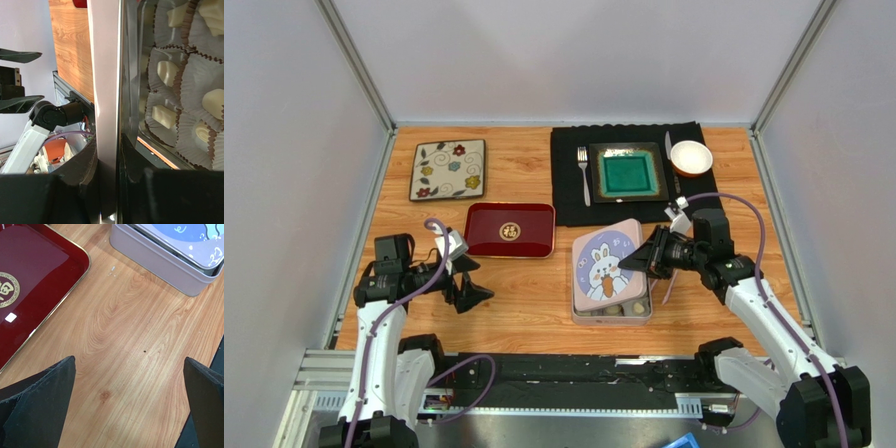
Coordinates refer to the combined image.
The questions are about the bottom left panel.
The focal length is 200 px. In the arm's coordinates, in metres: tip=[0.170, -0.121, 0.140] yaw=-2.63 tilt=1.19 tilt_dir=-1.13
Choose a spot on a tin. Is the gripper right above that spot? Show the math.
Tin: at (157, 263)
Going straight down, the gripper lands at: (112, 381)
Gap right in the image ≈ 0.061 m
Gap up in the image ≈ 0.178 m
Image right, in the arm's axes = (cos(yaw), sin(yaw)) = (cos(-2.63), sin(-2.63)) = (-0.872, -0.490)
Image up, in the arm's axes = (-sin(yaw), cos(yaw)) = (0.490, -0.872)
Move = gap right * image right + gap up * image up = 0.061 * (-0.872, -0.490) + 0.178 * (0.490, -0.872) = (0.034, -0.185) m
Target = tip + move = (0.170, -0.121) + (0.034, -0.185) = (0.204, -0.306) m
Length of the move = sqrt(0.034^2 + (-0.185)^2) = 0.188 m
Lined up (within 0.02 m)? 0.188 >= 0.02, so no
